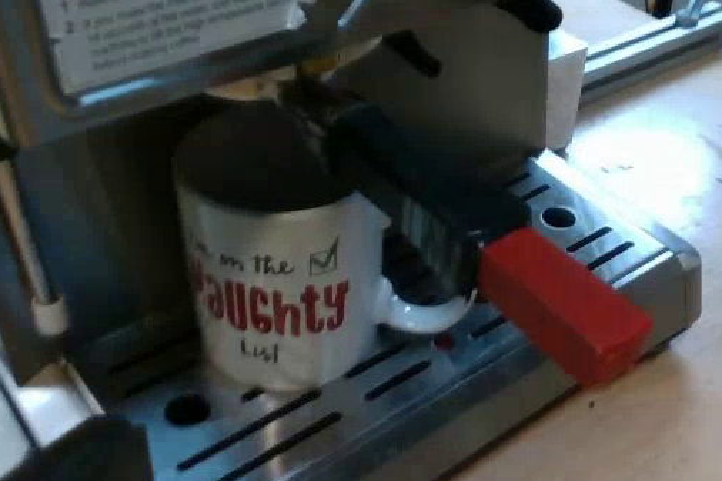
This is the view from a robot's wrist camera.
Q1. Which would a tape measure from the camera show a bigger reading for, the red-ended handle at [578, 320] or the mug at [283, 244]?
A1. the mug

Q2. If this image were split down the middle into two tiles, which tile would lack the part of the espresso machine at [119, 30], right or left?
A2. right

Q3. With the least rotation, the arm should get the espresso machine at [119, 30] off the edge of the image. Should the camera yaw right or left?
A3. right

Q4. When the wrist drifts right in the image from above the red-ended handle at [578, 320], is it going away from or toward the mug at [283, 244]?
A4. away from

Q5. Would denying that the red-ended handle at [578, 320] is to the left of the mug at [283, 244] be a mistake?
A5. no

